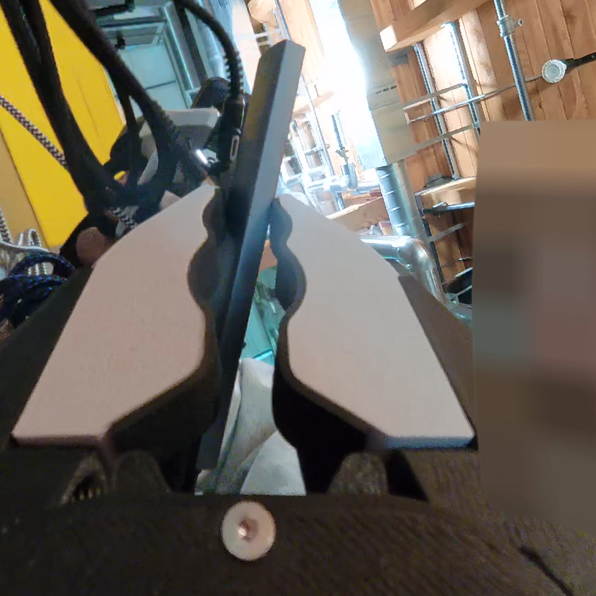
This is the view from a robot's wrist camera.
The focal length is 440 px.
Input: closer one? the surface at column 296, row 33 / the surface at column 31, row 31
Output: surface at column 31, row 31
Input: Hey, which is nearer the camera, the surface at column 359, row 125 or the surface at column 160, row 325?
Output: surface at column 160, row 325
Input: Depth reading at the surface at column 365, row 306? I need it in mm. Just the number.
Output: 89
Input: Tell me the distance from the camera to the surface at column 228, row 314. I need it in mm. Just the number.
Output: 123
Input: How far away from the viewer does the surface at column 278, row 385 sit? I need it in mm. Just the number.
Output: 79
Input: Length of the straight line joining the surface at column 359, row 125 and the surface at column 365, row 306? I need it in mm. Just the number.
Output: 3141
Input: Taking depth into account, what's the distance between the surface at column 296, row 33 and the surface at column 278, row 385? I need it in mm. Just the number.
Output: 5272
